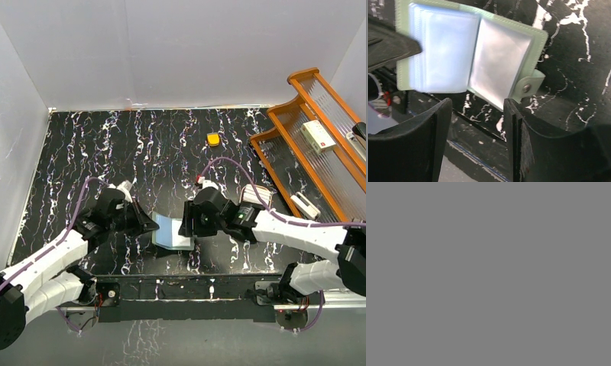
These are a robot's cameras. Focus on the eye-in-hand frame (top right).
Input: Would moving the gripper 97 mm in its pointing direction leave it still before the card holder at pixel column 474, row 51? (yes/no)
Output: no
